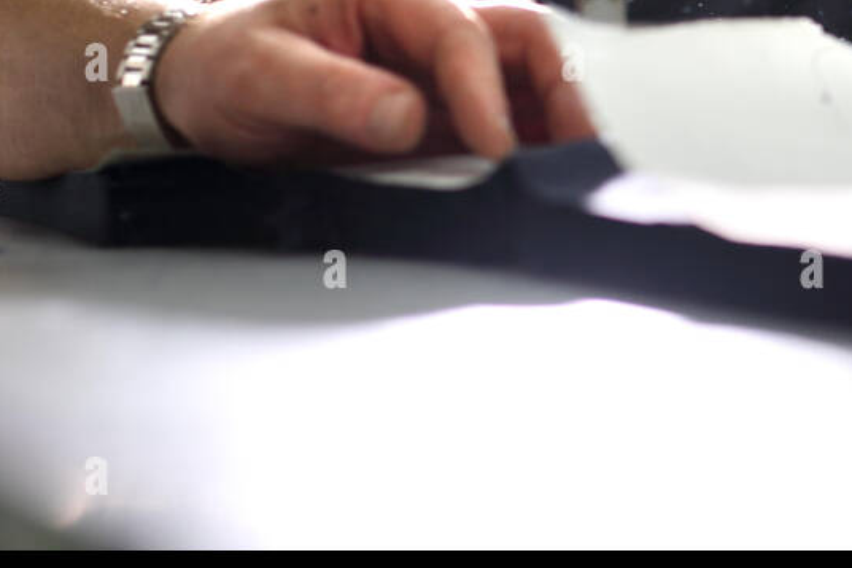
**Question:** So how far away from us is the wristwatch at (143, 88) in this picture? Tell me briefly.
**Answer:** 102.0 cm from the camera.

